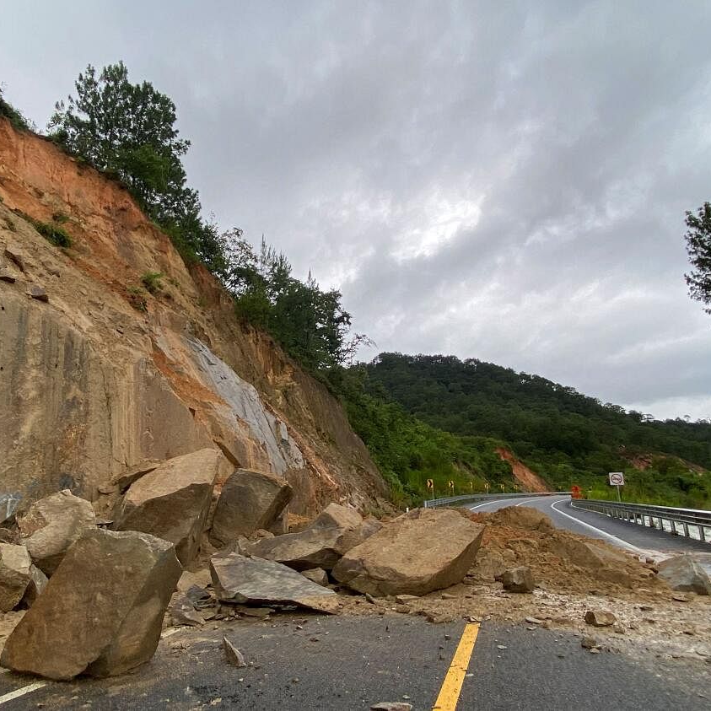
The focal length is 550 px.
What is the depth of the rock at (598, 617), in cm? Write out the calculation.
Opposite edges: (584, 618), (616, 618)
Real size ≈ 31.8 cm
Size in the image = 616 - 584 = 32 px
Depth = focal length · real size / size in the image = 550 · 31.8 / 32 = 546.6 cm
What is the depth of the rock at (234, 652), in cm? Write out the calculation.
Opposite edges: (222, 638), (244, 667)
Real size ≈ 30.3 cm
Size in the image = √((244 - 222)² + (667 - 638)²) = 36 px
Depth = focal length · real size / size in the image = 550 · 30.3 / 36 = 462.9 cm
